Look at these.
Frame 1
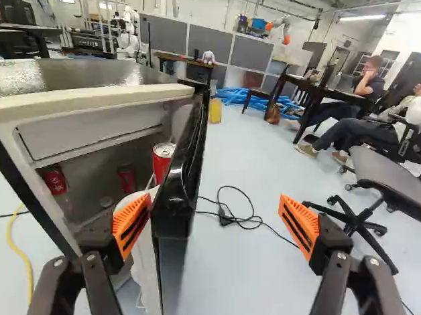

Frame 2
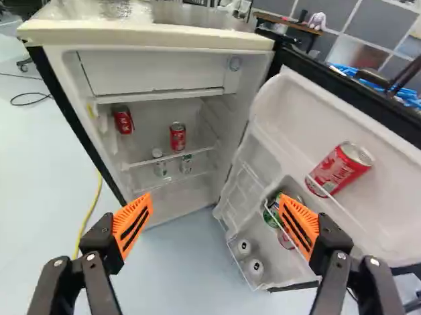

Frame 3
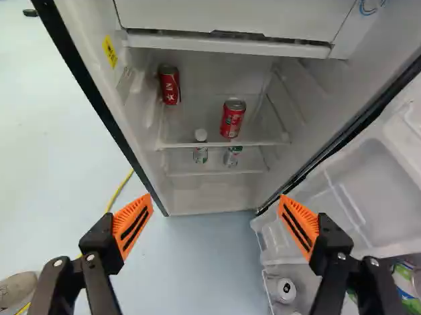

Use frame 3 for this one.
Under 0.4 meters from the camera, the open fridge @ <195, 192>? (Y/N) N
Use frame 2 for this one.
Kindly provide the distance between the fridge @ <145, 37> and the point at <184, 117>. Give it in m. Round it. 0.6 meters
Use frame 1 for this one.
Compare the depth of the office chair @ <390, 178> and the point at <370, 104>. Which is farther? the point at <370, 104>
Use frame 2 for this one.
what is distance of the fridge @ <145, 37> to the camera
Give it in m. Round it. 0.3 meters
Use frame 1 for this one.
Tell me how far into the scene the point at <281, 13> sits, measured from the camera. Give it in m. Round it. 6.8 meters
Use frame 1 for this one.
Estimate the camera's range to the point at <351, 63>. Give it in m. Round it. 6.5 meters
